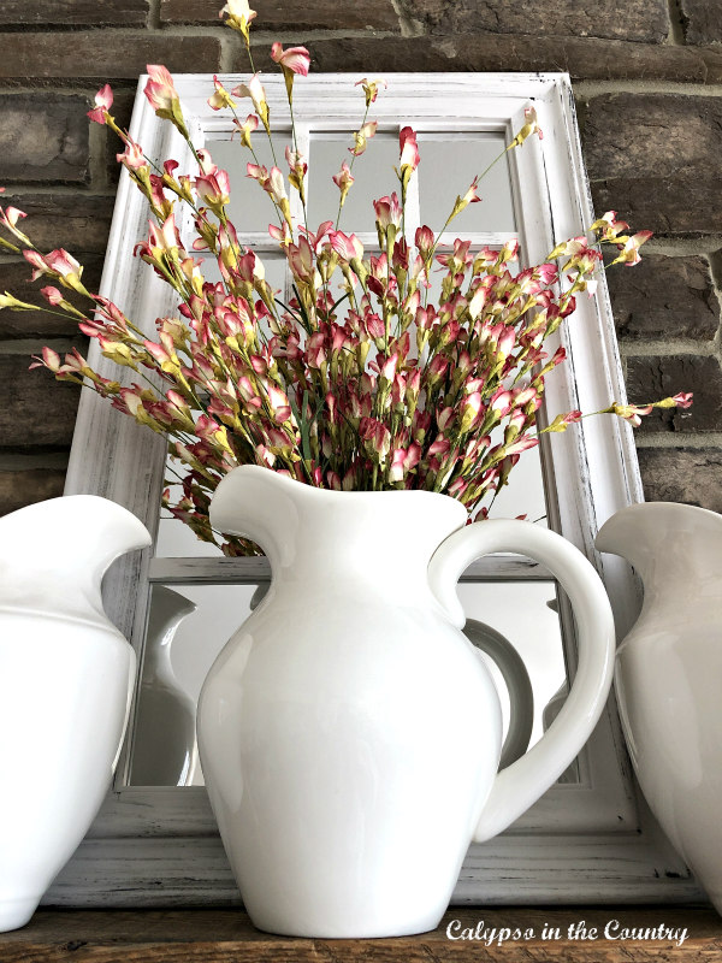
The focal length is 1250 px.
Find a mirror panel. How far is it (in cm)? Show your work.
Pixel: (459, 176)
Endpoints: (433, 134), (499, 231)
Span in the image = sqrt((499 - 433)^2 + (231 - 134)^2) = 117 px
Actual span ≈ 9.8 cm
Depth = focal length * actual span / span in the image = 1250 * 9.8 / 117 = 104.7 cm
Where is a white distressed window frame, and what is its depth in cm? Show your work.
Pixel: (580, 483)
Endpoints: (400, 74), (454, 898)
Span in the image = sqrt((454 - 400)^2 + (898 - 74)^2) = 826 px
Actual span ≈ 59.4 cm
Depth = focal length * actual span / span in the image = 1250 * 59.4 / 826 = 89.9 cm
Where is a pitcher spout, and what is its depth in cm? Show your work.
Pixel: (259, 509)
Endpoints: (222, 479), (294, 539)
Span in the image = sqrt((294 - 222)^2 + (539 - 479)^2) = 94 px
Actual span ≈ 5.5 cm
Depth = focal length * actual span / span in the image = 1250 * 5.5 / 94 = 73.1 cm
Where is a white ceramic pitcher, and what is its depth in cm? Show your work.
Pixel: (372, 704)
Endpoints: (339, 935), (404, 491)
Span in the image = sqrt((404 - 339)^2 + (935 - 491)^2) = 449 px
Actual span ≈ 24.0 cm
Depth = focal length * actual span / span in the image = 1250 * 24.0 / 449 = 66.8 cm
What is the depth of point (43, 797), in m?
0.69
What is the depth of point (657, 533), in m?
0.76
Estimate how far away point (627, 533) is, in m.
0.78
